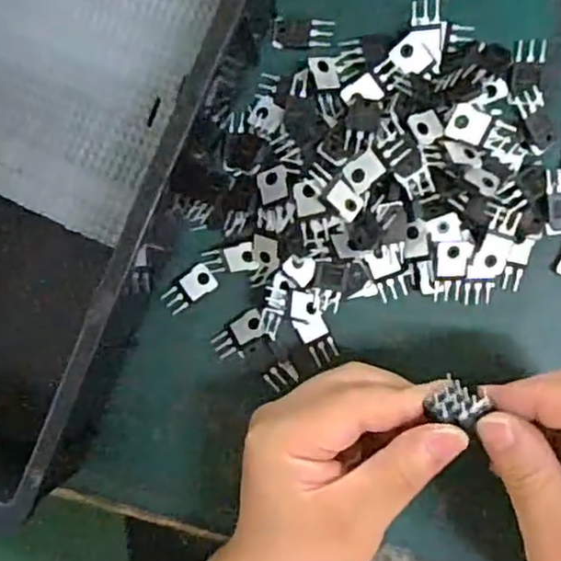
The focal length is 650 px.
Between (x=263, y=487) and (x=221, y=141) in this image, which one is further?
(x=221, y=141)

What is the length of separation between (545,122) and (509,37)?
48 mm

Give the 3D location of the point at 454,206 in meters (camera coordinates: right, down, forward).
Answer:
(0.085, -0.035, 0.334)

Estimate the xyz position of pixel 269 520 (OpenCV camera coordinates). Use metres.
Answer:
(-0.005, 0.109, 0.283)

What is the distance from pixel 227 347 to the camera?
1.136 feet

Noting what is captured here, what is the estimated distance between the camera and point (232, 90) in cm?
35.7

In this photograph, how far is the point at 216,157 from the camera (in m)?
0.353

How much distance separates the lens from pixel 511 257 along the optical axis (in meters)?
0.333

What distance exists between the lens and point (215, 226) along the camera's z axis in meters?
0.351

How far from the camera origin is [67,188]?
32.9cm

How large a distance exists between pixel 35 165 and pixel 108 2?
88mm

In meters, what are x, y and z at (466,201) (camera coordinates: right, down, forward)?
(0.090, -0.037, 0.333)

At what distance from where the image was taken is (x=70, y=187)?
329mm

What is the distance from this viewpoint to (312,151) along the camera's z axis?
1.080 feet

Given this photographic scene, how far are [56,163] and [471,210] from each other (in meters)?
0.209

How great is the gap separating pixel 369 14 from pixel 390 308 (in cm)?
15.2

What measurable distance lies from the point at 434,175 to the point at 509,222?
0.143 feet

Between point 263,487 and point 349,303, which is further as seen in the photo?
point 349,303

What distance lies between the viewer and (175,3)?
0.333 meters

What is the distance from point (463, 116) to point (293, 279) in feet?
0.363
